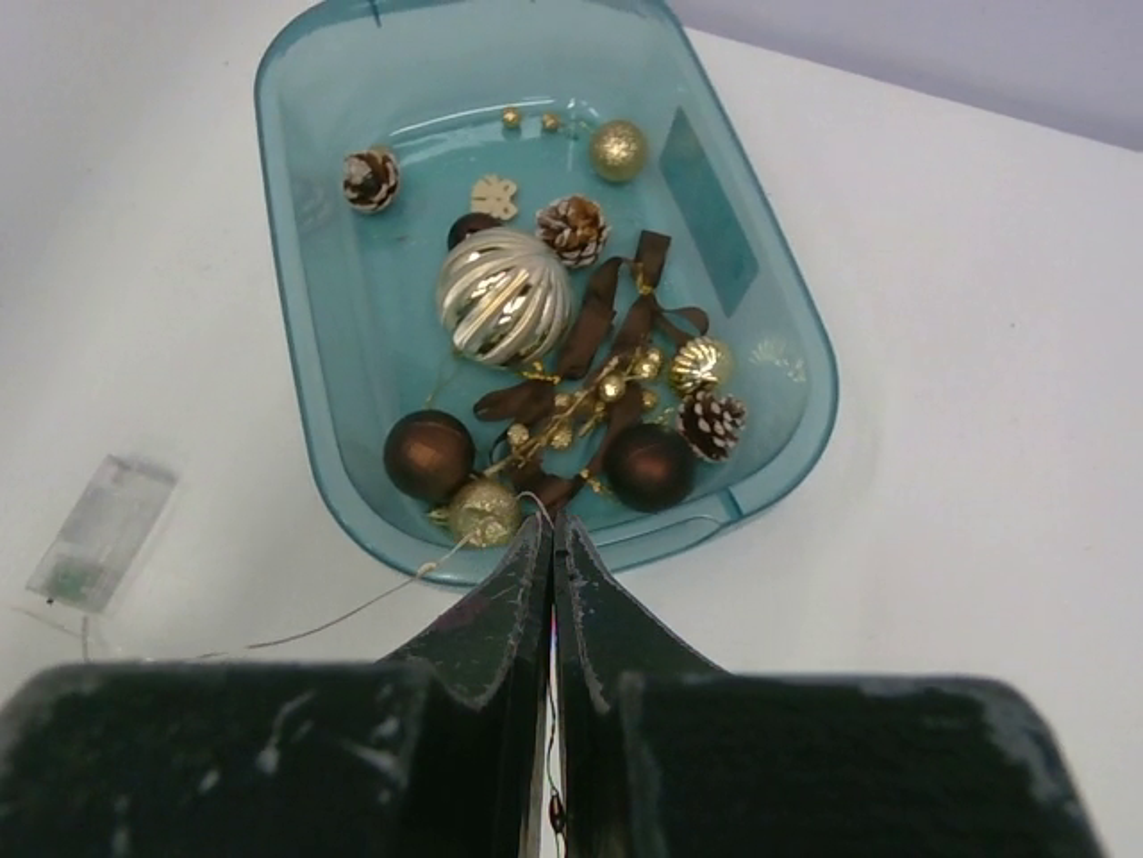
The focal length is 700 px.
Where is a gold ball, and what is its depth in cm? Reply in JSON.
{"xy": [617, 142], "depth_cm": 44.7}
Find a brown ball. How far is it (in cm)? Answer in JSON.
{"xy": [431, 451], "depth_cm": 35.5}
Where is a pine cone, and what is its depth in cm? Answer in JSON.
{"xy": [574, 227], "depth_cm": 41.6}
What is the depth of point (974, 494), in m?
0.402
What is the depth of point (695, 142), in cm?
40.5
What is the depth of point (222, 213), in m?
0.454
